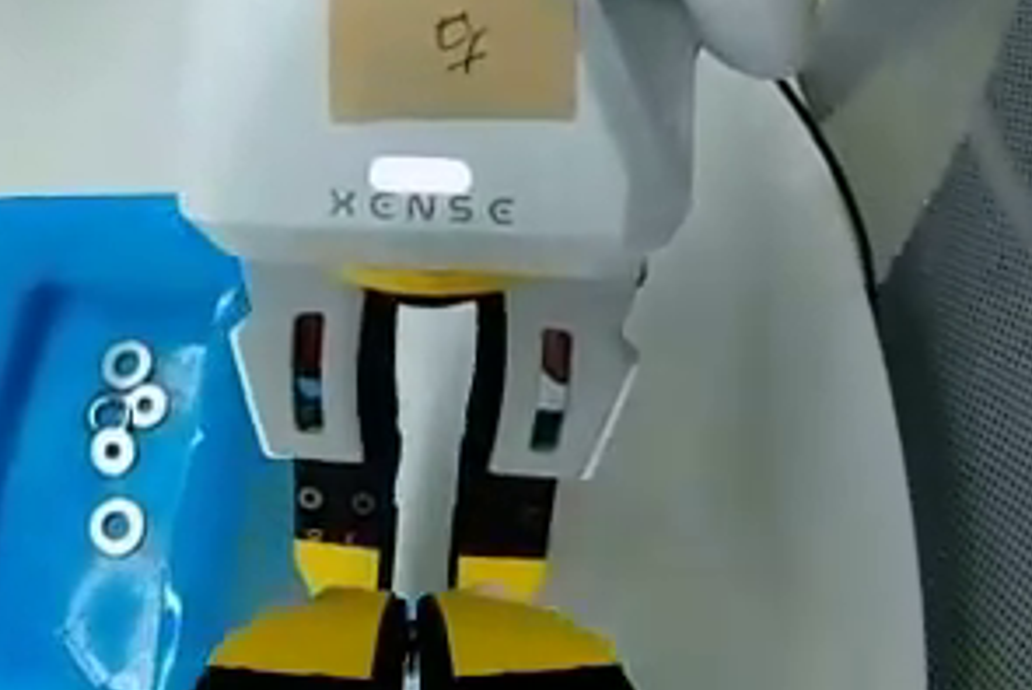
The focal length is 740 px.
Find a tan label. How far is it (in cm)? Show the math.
Position in the image: (428, 47)
Opposite edges: (330, 49), (575, 49)
Apparent size = 575 - 330 = 245 px
Actual size ≈ 2.5 cm
Depth = focal length * actual size / apparent size = 740 * 2.5 / 245 = 7.6 cm
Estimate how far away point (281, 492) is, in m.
0.235
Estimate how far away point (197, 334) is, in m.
0.266
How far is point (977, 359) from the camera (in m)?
0.252
